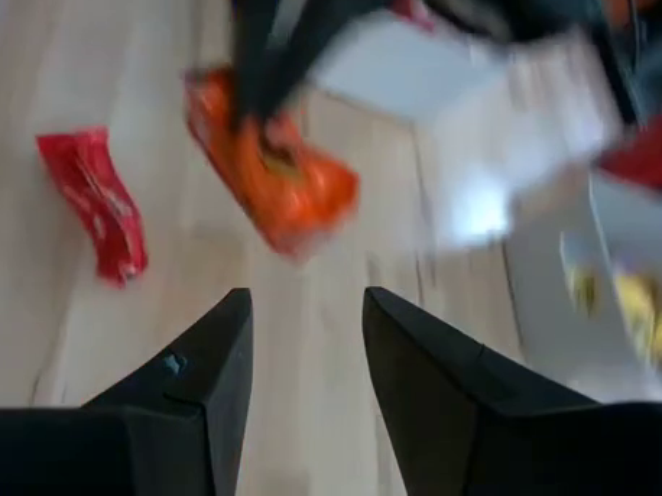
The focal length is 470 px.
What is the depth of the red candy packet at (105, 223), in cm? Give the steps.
Actual size: about 8.2 cm
Endpoints: (70, 133), (127, 280)
Size in the image = sqrt((127 - 70)^2 + (280 - 133)^2) = 158 px
Distance = focal length * actual size / size in the image = 470 * 8.2 / 158 = 24.4 cm
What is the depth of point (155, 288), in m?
0.249
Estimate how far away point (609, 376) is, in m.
0.312
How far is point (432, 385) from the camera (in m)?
0.073
